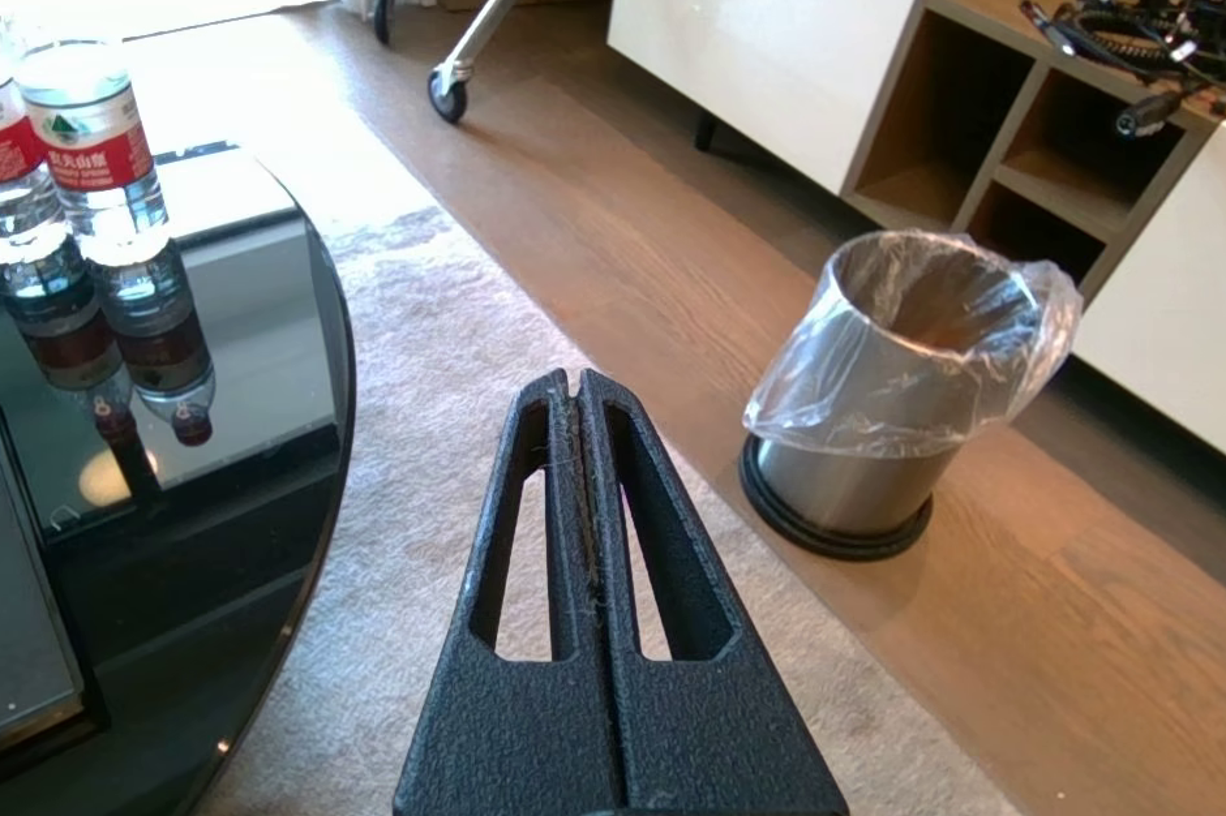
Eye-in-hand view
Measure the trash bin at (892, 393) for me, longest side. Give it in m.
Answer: 0.370
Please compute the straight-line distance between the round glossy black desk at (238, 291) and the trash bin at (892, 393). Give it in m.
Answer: 0.578
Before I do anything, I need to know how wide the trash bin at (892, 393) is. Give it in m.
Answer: 0.186
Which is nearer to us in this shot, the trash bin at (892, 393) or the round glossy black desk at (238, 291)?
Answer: round glossy black desk
